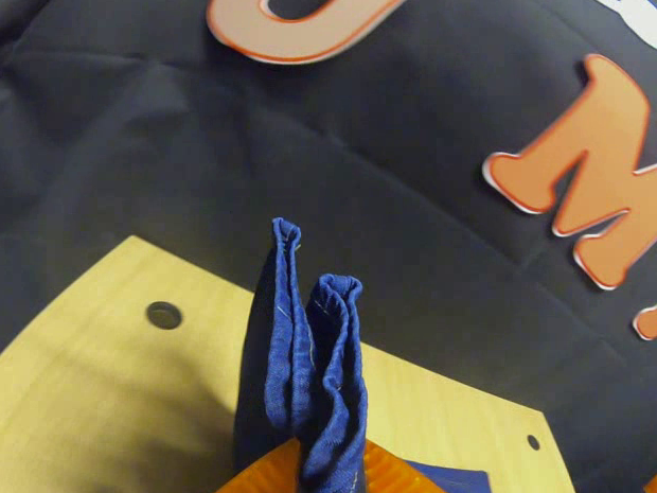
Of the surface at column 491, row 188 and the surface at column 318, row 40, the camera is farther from the surface at column 491, row 188.
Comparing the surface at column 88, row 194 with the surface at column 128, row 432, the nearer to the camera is the surface at column 128, row 432.
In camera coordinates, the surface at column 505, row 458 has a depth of 52.5 cm.
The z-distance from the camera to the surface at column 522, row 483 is 46.3 cm.
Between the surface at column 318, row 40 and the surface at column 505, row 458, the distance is 91.1 cm.
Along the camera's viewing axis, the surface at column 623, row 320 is 51.2 cm out.
